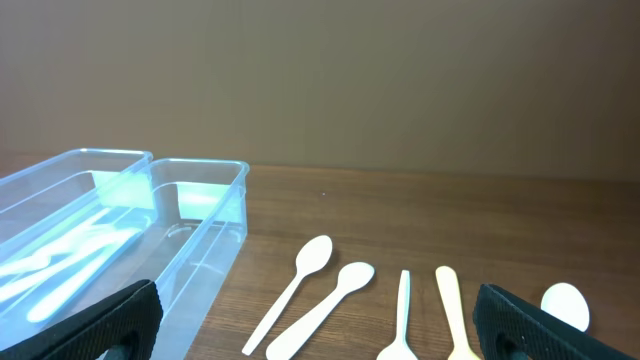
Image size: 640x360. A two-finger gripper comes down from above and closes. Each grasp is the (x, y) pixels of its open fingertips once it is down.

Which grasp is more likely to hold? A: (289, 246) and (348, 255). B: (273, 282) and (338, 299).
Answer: A

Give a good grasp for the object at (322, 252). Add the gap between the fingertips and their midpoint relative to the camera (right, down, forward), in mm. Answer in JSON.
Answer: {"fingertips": [[293, 253], [337, 263]], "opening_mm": 57, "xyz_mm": [-3, 95, 388]}

